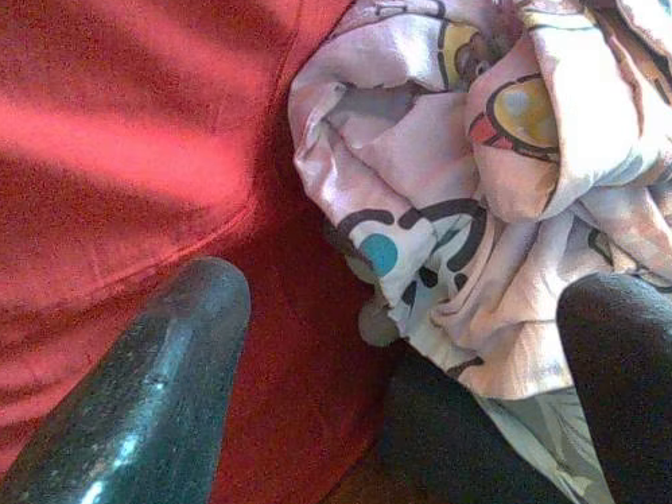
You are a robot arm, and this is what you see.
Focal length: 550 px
camera depth of the spot at pixel (424, 192): 338mm.
camera-to-spot at pixel (8, 28) distance: 166mm.
the spot at pixel (208, 299) z distance from camera: 85mm.
farther from camera (the spot at pixel (519, 144) vs the spot at pixel (45, 228)): The spot at pixel (519, 144).
sensor-to-spot at pixel (457, 121) distance: 349mm.
